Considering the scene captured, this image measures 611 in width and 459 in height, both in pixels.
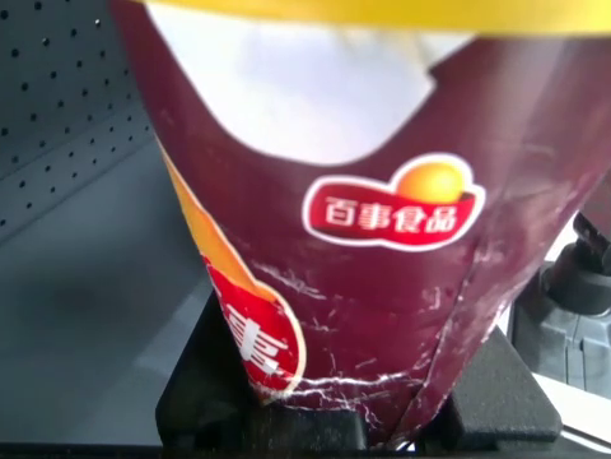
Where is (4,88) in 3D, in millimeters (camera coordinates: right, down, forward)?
(-203, -95, 276)

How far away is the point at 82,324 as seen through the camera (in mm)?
305

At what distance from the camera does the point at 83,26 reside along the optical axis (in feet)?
1.048

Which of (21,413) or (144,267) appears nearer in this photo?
(21,413)

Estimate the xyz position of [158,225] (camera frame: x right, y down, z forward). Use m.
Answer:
(-0.139, -0.004, 0.392)

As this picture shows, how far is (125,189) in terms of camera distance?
1.337 feet

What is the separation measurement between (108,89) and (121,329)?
8.52 inches

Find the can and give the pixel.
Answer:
(374, 230)

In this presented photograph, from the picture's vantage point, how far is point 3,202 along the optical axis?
0.314 meters

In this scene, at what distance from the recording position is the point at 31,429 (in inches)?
9.90

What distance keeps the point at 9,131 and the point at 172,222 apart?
0.149 metres

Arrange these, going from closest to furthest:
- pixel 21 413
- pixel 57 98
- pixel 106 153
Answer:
pixel 21 413 → pixel 57 98 → pixel 106 153

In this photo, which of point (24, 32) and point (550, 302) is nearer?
point (24, 32)

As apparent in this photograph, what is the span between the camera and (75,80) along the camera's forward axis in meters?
0.336

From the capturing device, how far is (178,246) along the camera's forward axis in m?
0.382

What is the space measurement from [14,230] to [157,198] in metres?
0.124

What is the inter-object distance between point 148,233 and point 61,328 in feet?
0.367

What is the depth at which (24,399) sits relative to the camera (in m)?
0.261
